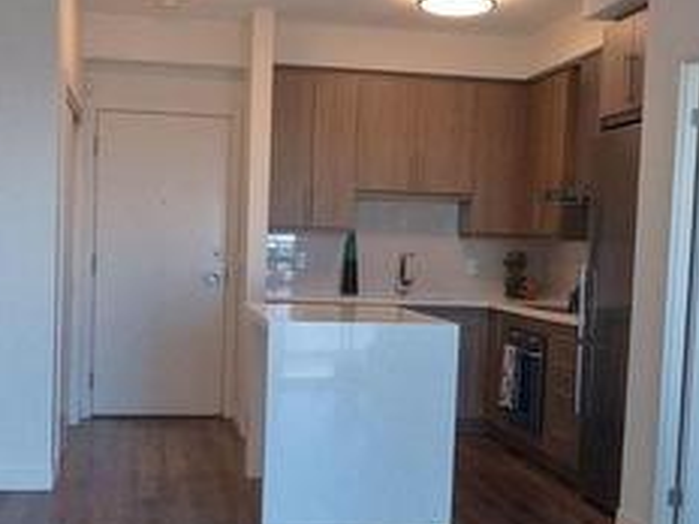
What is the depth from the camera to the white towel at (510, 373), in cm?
528.9
